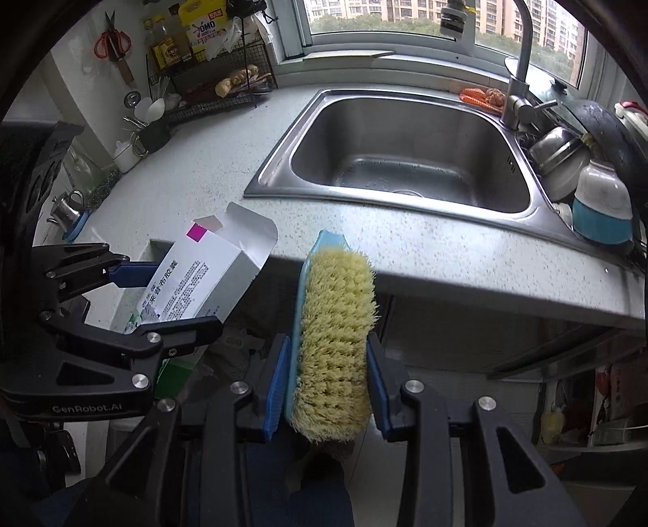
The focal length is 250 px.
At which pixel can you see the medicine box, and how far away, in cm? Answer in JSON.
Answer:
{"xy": [199, 280], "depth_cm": 15.3}

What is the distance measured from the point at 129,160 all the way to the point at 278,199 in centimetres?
53.1

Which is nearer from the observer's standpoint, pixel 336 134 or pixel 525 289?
pixel 525 289

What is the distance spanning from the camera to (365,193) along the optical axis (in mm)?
291

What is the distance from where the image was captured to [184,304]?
0.149 metres

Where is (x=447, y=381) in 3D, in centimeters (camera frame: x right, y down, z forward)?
(43.6, 37.9, 75.9)

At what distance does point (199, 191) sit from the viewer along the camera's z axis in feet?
1.182

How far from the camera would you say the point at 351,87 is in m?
0.491

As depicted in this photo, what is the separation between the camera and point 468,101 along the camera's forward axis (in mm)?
399

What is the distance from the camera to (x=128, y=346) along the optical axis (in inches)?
3.21

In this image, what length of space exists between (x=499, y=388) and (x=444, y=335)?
0.571 meters

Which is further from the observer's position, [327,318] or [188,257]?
[188,257]

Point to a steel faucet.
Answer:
(521, 69)

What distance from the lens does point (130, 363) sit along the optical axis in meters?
0.082

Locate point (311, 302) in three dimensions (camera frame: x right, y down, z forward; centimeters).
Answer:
(-0.7, 1.2, 11.3)

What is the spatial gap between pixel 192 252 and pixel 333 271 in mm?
112

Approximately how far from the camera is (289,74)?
50.3 cm

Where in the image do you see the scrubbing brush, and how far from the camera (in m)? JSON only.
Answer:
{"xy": [334, 337], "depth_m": 0.105}

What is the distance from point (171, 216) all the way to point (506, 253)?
0.473 meters

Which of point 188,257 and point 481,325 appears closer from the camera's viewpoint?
point 188,257

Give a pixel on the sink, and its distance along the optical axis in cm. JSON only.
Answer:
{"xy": [405, 162], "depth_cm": 55.1}

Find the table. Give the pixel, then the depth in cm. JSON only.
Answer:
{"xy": [446, 251], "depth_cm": 23.6}
